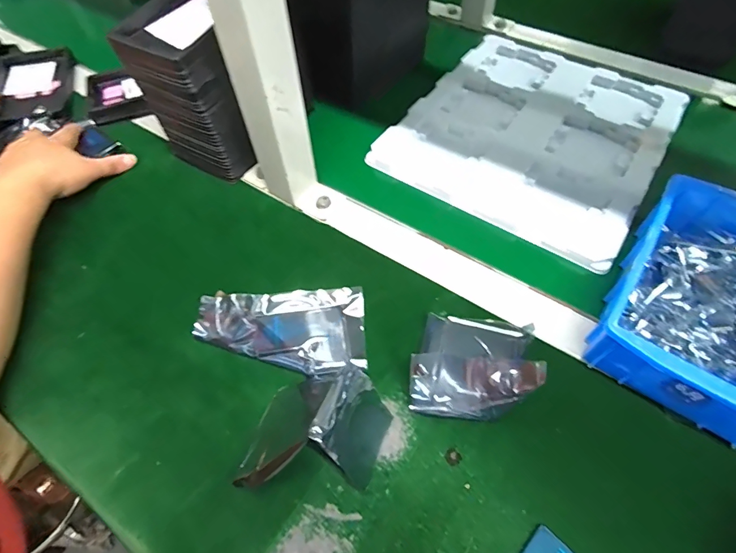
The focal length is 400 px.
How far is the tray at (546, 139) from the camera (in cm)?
48.8
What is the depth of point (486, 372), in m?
0.288
